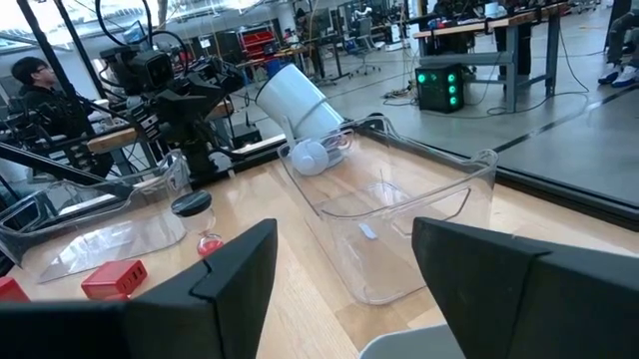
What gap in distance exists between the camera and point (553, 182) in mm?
392

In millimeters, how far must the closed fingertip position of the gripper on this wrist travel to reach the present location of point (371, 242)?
175

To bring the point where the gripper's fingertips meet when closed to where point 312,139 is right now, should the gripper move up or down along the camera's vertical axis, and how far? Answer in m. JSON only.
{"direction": "up", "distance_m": 0.093}

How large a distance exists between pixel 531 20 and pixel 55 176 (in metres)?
3.525

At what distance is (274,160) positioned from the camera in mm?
750

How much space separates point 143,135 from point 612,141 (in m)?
2.869

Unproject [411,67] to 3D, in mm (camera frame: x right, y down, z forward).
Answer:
(1126, -1350, 3890)

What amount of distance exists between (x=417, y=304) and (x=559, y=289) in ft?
0.878

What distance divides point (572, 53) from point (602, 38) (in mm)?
323

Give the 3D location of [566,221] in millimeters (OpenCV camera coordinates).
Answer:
(267, 46, 345)

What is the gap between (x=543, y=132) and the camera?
101.42 inches

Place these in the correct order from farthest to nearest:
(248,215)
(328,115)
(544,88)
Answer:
(544,88), (328,115), (248,215)

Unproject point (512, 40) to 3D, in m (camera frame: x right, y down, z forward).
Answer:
(1.788, -1.280, 2.955)

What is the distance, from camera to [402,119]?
372.7 centimetres

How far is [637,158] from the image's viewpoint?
6.433ft

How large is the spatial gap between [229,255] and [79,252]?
0.609 metres

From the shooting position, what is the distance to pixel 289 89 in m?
0.592

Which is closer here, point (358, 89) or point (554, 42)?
point (554, 42)

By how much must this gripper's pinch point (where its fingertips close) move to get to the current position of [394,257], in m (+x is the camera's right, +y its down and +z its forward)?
(0.058, 0.052, 0.181)

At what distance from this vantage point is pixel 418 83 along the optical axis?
3584 millimetres

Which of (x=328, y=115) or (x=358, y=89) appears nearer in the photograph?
(x=328, y=115)

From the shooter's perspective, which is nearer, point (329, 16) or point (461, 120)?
point (461, 120)

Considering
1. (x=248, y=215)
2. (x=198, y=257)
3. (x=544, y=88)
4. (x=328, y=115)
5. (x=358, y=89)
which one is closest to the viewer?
(x=198, y=257)

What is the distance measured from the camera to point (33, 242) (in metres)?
0.593

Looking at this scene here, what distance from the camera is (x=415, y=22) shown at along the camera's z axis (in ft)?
11.419

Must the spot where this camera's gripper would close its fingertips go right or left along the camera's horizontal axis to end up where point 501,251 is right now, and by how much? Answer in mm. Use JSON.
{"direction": "right", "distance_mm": 27}

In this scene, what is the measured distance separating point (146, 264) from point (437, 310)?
39.3cm
